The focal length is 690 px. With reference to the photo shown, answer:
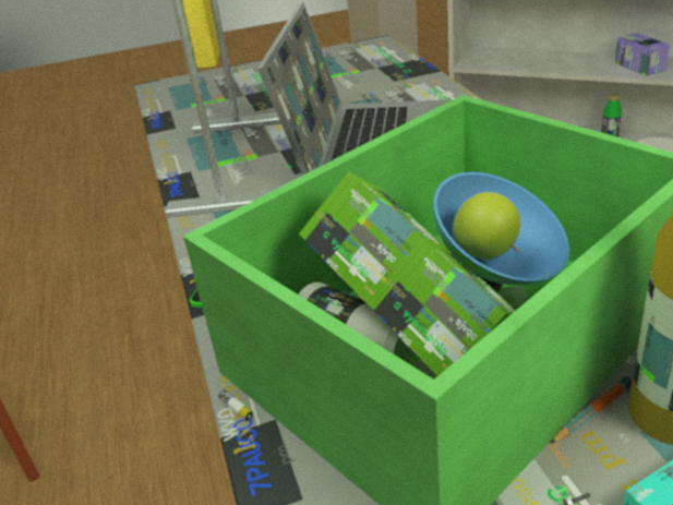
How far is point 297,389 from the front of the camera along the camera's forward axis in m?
0.597

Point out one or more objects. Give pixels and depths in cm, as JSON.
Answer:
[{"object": "pencil", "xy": [592, 409], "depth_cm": 62.0}, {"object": "box", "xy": [404, 273], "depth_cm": 60.3}, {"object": "sponge", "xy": [201, 25], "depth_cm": 103.8}]

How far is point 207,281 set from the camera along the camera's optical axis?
638 millimetres

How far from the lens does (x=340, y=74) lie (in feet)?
4.660

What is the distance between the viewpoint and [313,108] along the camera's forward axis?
108.3 cm

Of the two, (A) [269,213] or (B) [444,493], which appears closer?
(B) [444,493]

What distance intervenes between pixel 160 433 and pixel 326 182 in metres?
1.339

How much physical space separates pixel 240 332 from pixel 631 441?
0.357m

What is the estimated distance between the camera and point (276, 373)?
61.5 cm

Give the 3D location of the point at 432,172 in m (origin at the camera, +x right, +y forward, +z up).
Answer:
(0.117, 0.833, 0.097)

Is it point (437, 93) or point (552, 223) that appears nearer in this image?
point (552, 223)

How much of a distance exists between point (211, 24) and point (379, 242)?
613mm

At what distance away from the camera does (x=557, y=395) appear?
583 millimetres

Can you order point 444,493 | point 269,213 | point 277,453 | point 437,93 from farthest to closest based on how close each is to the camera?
point 437,93 > point 269,213 > point 277,453 > point 444,493

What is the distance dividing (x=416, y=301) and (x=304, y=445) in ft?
0.559

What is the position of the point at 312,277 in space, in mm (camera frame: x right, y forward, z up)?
(-26, 754, -27)

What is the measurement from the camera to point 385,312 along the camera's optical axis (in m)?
0.606

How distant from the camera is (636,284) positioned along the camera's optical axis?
621mm
